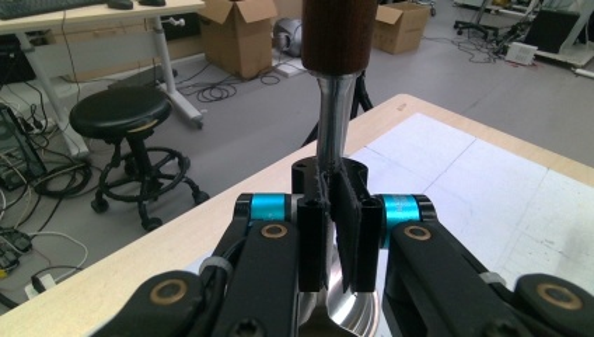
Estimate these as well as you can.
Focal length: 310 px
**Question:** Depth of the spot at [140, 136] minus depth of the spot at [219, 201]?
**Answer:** Just about 0.59 metres.

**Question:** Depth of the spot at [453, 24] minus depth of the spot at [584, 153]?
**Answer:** Just about 2.14 metres.

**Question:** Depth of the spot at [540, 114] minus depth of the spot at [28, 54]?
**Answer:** Just about 0.80 metres.

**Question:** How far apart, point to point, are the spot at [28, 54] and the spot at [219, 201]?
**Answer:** Somewhere around 1.50 metres.

